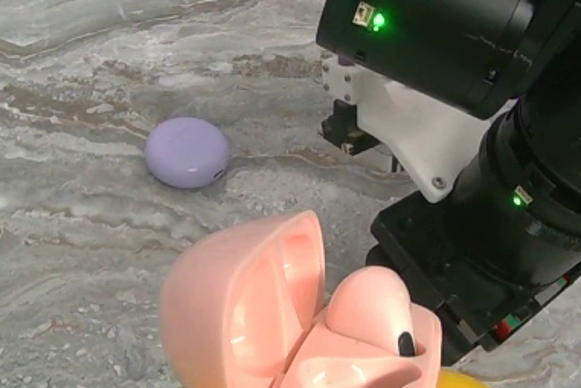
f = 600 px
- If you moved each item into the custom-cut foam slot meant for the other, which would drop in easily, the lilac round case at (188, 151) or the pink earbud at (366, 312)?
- The pink earbud
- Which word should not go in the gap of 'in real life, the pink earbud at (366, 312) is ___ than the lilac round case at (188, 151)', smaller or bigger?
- Bigger
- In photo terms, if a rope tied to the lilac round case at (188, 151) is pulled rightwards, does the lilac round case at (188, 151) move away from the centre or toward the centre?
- Toward the centre
